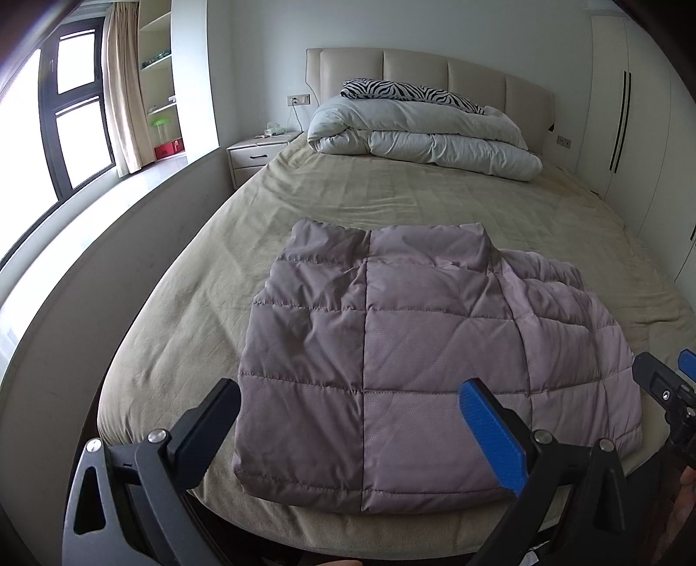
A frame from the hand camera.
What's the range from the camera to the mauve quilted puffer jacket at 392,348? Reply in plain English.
The depth of the mauve quilted puffer jacket at 392,348 is 20.5cm.
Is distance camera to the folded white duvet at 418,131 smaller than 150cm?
Yes.
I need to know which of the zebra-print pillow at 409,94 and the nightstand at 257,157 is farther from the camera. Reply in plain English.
Of the zebra-print pillow at 409,94 and the nightstand at 257,157, the one sitting further away is the nightstand.
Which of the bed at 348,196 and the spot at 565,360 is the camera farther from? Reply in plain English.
When the bed at 348,196 and the spot at 565,360 are compared by camera distance, the farther is the bed at 348,196.
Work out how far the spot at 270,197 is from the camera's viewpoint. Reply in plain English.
The spot at 270,197 sits 60.5cm from the camera.
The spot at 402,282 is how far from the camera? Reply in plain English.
The distance between the lens and the spot at 402,282 is 24.4cm.
